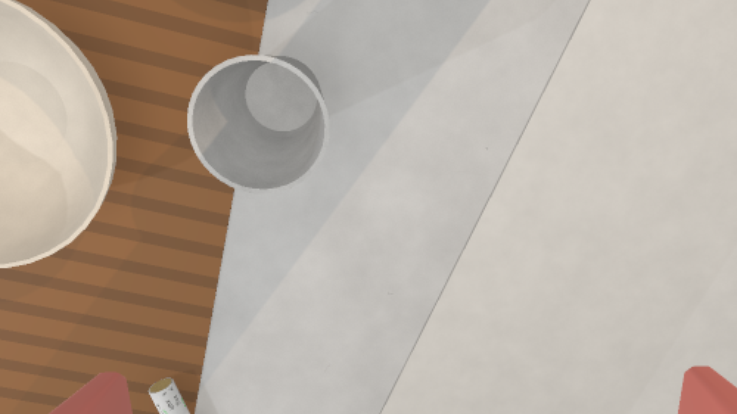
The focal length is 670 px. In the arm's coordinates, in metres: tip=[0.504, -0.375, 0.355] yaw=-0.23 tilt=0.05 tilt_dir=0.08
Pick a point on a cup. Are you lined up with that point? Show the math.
Cup: at (260, 123)
Spot straight below the gripper: (378, 77)
Error right in the image ≈ -0.089 m
Error up in the image ≈ -0.032 m
Image right, in the arm's axes = (cos(yaw), sin(yaw)) = (cos(-0.23), sin(-0.23)) = (0.974, -0.228)
Image up, in the arm's axes = (-sin(yaw), cos(yaw)) = (0.228, 0.974)
Move = error right × image right + error up × image up = -0.089 × (0.974, -0.228) + (-0.032) × (0.228, 0.974) = (-0.094, -0.011) m
Goal = tip + move = (0.504, -0.375) + (-0.094, -0.011) = (0.410, -0.386) m
Distance to move = √((-0.094)² + (-0.011)²) = 0.095 m
Lined up (within 0.02 m)? 0.095 ≥ 0.02, so no
